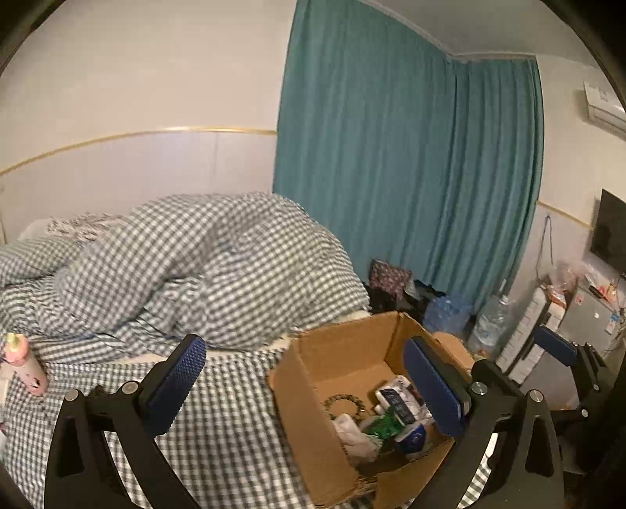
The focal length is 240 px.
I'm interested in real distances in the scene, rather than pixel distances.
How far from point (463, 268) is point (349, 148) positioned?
4.774ft

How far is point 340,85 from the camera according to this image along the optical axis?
1214 millimetres

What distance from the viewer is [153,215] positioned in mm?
425

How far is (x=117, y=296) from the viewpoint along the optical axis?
39.5 centimetres

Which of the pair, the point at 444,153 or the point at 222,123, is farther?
the point at 444,153

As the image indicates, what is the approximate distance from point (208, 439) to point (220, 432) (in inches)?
1.12

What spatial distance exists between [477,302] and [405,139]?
1497 millimetres

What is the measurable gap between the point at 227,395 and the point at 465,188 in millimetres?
2282

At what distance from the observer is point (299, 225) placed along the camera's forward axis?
2.095 ft

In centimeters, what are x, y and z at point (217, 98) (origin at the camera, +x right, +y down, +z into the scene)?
(-44.9, -88.5, 97.3)

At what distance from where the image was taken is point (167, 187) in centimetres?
107.4

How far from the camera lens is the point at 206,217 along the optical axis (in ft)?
1.593

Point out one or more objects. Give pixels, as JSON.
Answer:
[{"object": "pink bottle", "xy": [26, 368]}]

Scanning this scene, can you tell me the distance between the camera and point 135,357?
459mm

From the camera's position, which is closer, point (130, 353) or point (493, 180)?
point (130, 353)

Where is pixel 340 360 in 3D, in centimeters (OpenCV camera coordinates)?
(7.5, 18.9, 46.5)

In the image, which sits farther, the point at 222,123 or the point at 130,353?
the point at 222,123

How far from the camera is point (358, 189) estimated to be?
163.4 centimetres
